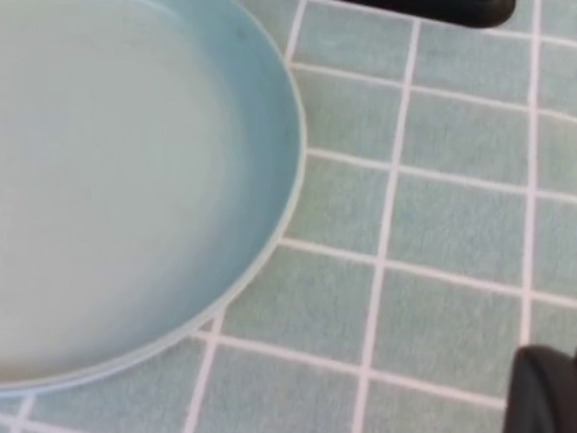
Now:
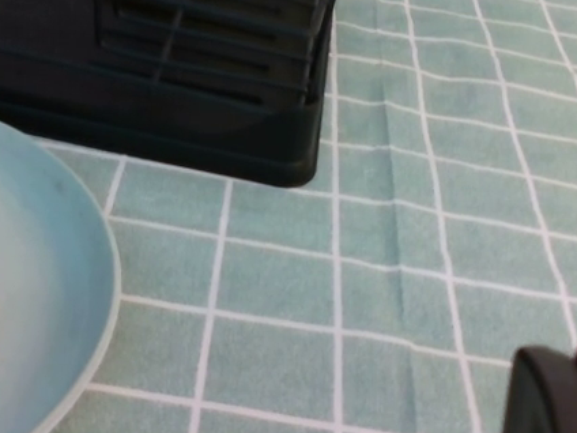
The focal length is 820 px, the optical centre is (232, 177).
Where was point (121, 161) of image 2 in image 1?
[302, 0]
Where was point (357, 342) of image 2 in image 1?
[551, 204]
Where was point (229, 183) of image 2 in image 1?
[416, 23]
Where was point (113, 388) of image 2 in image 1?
[298, 243]
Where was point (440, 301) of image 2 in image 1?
out of view
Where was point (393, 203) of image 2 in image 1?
out of view
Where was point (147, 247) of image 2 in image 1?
[330, 96]
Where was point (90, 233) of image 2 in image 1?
[274, 85]
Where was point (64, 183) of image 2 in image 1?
[247, 31]
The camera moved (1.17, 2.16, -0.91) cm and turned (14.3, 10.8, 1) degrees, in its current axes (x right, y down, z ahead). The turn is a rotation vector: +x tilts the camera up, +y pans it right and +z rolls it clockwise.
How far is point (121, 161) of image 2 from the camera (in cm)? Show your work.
In image 1: (302, 0)
Lens distortion: small
Without the rotation = (302, 0) rotated by (-14.3, -10.8, -1) degrees = (145, 208)
Shift in y = 208 - 161 = 47 px
Pixels from centre = 208 - 177 = 31 px
Depth = (focal length * move down - pixels from centre * move ahead) / shift = (820 * 2.16 - 31 * (-0.91)) / 47 = (1771.2 - (-28.21)) / 47 = 1799.41 / 47 = 38.3 cm
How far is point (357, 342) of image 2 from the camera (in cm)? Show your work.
In image 1: (551, 204)
Lens distortion: small
Without the rotation = (551, 204) rotated by (-14.3, -10.8, -1) degrees = (393, 404)
Shift in y = 404 - 342 = 62 px
Pixels from centre = 404 - 177 = 227 px
Depth = (focal length * move down - pixels from centre * move ahead) / shift = (820 * 2.16 - 227 * (-0.91)) / 62 = (1771.2 - (-206.57)) / 62 = 1977.77 / 62 = 31.9 cm
